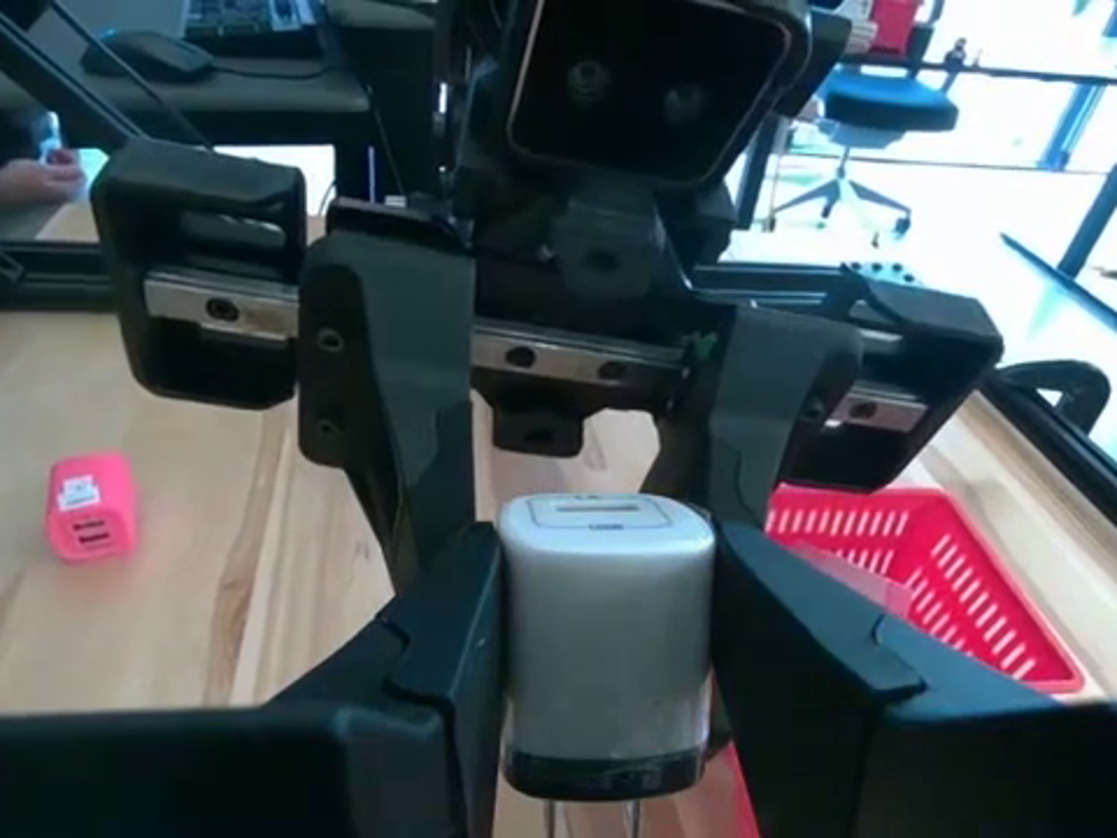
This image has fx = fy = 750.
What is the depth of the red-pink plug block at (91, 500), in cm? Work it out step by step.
Actual size ≈ 5.1 cm
Opposite edges: (91, 455), (91, 559)
Apparent size = 559 - 455 = 104 px
Depth = focal length · actual size / apparent size = 750 · 5.1 / 104 = 36.8 cm
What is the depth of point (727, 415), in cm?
14.1
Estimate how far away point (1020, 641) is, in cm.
32.1
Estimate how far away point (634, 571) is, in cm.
9.4
